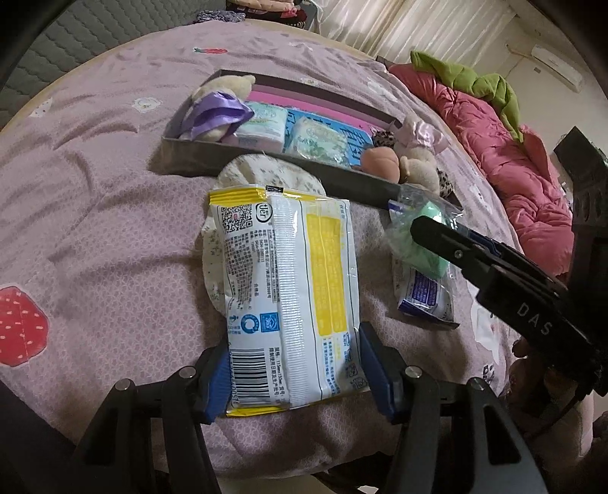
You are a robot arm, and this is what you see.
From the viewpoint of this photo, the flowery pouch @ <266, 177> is 5 in away.
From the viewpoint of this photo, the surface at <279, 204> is 4 in away.
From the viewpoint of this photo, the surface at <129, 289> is 4 in away.
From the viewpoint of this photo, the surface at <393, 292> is 7 in away.
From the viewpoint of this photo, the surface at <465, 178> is 16 in away.
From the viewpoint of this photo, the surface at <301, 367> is 4 in away.
